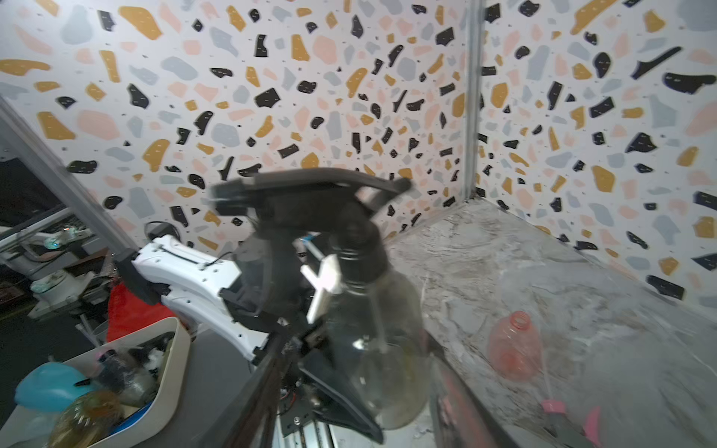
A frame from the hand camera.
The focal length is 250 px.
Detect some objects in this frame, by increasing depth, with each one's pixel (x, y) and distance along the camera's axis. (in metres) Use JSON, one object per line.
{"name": "red transparent bottle", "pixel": [515, 347], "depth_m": 0.439}
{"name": "clear plastic bottle", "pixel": [90, 417], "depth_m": 0.500}
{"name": "white plastic bin", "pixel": [165, 404], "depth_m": 0.533}
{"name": "clear plastic bottle", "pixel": [120, 373], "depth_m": 0.588}
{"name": "red fabric", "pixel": [128, 314], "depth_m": 0.702}

